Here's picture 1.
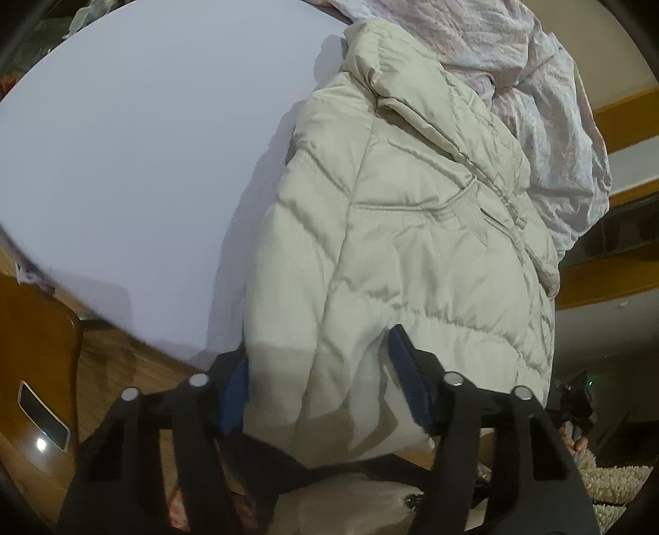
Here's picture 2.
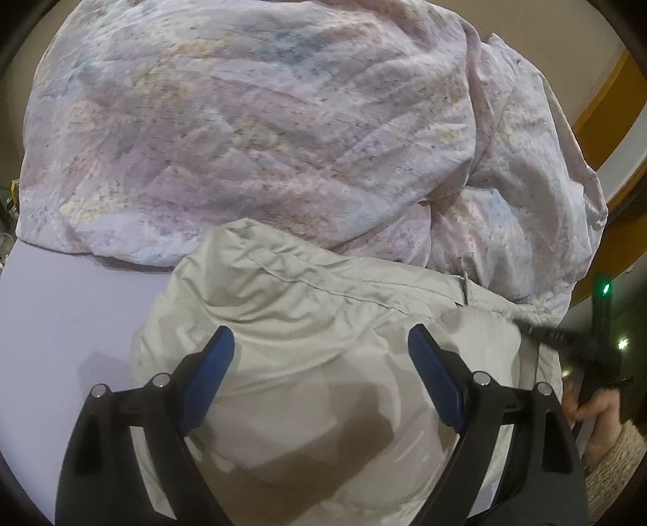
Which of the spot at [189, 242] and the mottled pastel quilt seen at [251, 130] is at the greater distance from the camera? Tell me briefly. The spot at [189, 242], by depth.
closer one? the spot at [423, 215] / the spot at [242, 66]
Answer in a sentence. The spot at [242, 66] is nearer the lens.
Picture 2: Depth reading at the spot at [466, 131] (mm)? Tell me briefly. About 196 mm from the camera.
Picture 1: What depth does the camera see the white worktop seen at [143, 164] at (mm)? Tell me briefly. Around 114 mm.
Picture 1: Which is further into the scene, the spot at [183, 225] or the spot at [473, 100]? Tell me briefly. Probably the spot at [473, 100].
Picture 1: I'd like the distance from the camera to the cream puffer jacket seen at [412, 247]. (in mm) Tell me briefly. Looks like 140 mm.
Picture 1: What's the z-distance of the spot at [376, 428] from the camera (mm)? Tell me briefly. 105 mm from the camera.
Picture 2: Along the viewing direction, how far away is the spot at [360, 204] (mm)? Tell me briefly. About 218 mm.
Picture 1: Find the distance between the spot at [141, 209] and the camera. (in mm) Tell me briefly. Around 112 mm.
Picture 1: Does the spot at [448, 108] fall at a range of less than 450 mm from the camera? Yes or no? yes
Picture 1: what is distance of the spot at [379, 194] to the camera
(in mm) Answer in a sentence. It's about 145 mm away.
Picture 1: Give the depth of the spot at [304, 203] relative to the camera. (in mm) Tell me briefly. 116 mm from the camera.
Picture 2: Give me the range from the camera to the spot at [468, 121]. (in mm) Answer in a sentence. I'd estimate 193 mm.
